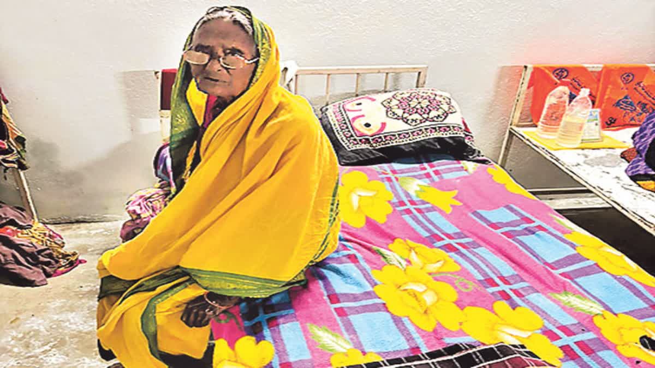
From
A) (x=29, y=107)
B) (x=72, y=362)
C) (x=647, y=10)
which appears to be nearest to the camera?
(x=72, y=362)

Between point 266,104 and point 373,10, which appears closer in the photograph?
point 266,104

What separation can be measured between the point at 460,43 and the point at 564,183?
114 cm

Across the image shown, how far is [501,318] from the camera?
4.15 ft

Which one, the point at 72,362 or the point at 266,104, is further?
the point at 72,362

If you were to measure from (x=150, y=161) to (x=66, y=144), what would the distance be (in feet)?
1.15

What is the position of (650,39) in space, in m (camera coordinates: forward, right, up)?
(2.45, 1.65, 0.74)

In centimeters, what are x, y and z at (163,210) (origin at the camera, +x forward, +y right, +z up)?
(114, -39, -6)

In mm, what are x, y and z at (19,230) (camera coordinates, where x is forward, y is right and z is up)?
(1918, -1234, -188)

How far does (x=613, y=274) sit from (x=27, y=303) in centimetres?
199

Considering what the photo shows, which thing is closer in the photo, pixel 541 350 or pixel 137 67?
pixel 541 350

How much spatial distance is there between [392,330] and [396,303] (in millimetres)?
100

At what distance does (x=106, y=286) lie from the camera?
126 centimetres

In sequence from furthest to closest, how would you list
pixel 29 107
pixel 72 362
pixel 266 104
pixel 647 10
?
pixel 647 10 → pixel 29 107 → pixel 72 362 → pixel 266 104

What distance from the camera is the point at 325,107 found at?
2.13 meters

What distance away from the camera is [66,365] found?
154 cm

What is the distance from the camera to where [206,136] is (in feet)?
3.65

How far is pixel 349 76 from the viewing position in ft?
7.29

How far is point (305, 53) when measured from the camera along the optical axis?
6.98 feet

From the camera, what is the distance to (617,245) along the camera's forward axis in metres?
2.39

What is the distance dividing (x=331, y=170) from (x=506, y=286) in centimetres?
64

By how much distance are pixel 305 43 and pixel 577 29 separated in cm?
134

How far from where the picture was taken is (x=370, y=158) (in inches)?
77.1
